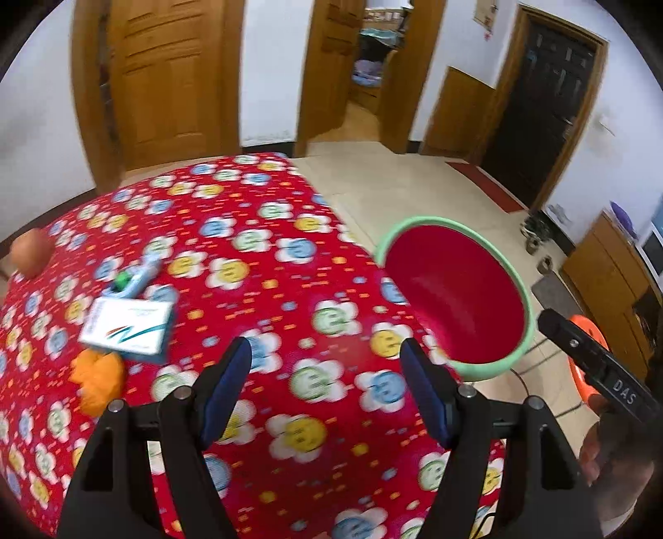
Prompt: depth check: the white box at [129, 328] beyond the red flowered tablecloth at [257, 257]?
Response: No

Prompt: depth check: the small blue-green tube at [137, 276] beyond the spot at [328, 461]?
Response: Yes

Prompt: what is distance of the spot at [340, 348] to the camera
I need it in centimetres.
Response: 20 centimetres

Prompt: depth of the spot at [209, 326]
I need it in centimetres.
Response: 19 centimetres

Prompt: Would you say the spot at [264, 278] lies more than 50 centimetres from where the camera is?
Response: No

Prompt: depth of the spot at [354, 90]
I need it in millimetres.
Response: 2919 millimetres

